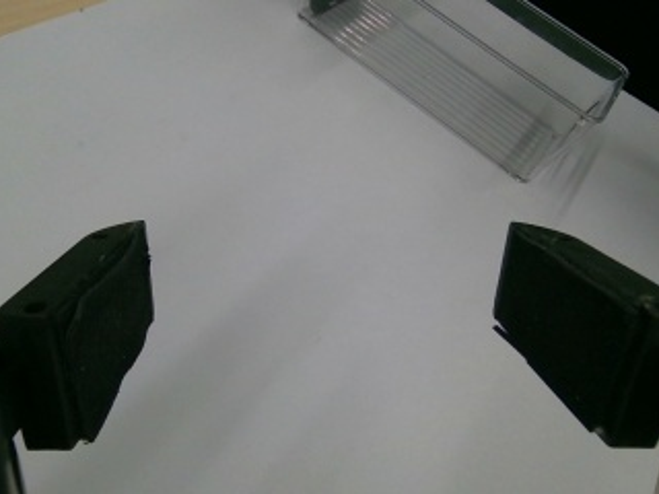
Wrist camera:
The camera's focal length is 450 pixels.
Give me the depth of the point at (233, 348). ~9.2 inches.
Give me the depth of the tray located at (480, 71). ~17.6 inches.
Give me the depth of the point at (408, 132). ~14.5 inches.
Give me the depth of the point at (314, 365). ~9.6 inches.
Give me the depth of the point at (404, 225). ~12.5 inches.
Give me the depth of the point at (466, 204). ~13.6 inches.
